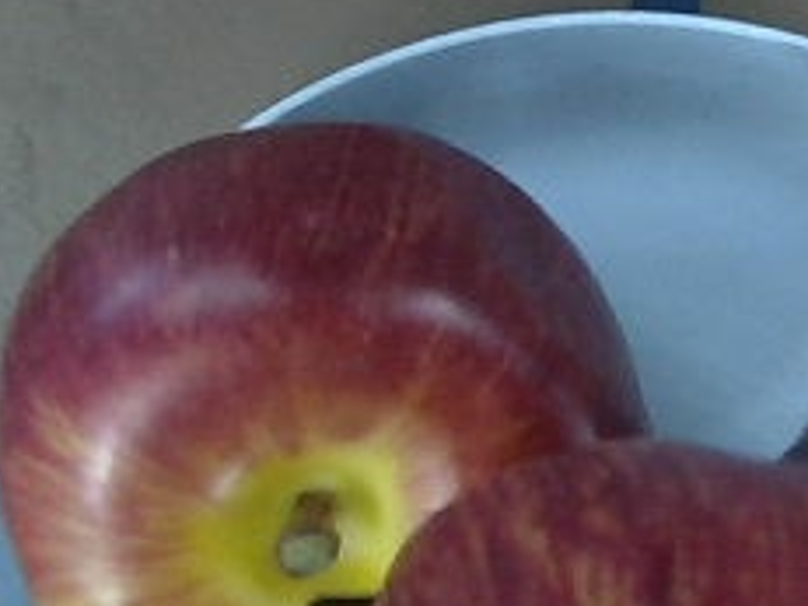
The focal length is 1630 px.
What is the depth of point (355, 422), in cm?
16.7
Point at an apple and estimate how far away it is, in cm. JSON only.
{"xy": [299, 334], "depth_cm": 16.6}
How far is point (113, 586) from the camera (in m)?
0.170
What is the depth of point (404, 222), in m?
0.175
